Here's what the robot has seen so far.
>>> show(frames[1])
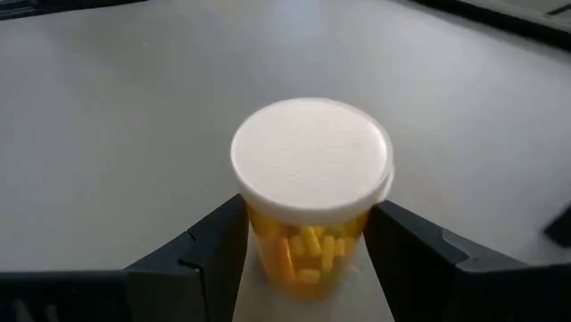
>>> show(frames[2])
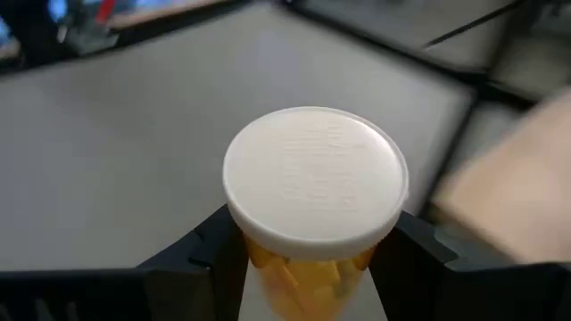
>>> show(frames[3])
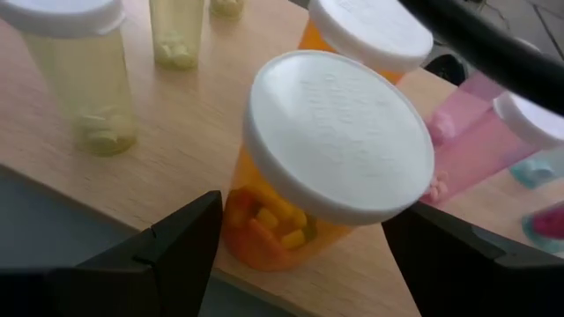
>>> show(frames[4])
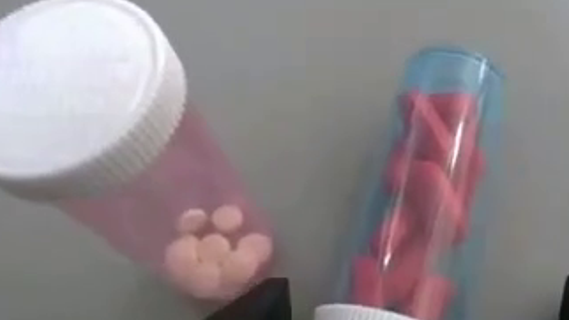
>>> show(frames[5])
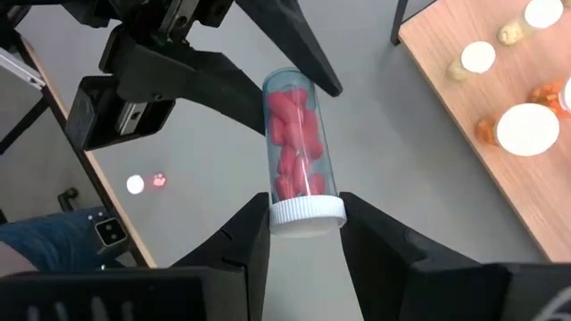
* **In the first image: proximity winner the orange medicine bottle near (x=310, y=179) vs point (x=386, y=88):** The orange medicine bottle near (x=310, y=179).
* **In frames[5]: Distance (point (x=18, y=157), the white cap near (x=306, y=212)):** 2368 mm.
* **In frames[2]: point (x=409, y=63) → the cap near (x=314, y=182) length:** 345 mm.
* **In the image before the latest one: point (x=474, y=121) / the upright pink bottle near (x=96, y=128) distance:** 65 mm.
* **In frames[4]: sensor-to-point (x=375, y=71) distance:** 129 mm.
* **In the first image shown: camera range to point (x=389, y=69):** 250 mm.
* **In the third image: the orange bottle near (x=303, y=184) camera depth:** 50 mm.
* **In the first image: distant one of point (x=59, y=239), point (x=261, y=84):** Point (x=261, y=84).
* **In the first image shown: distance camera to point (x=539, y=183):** 154 mm.
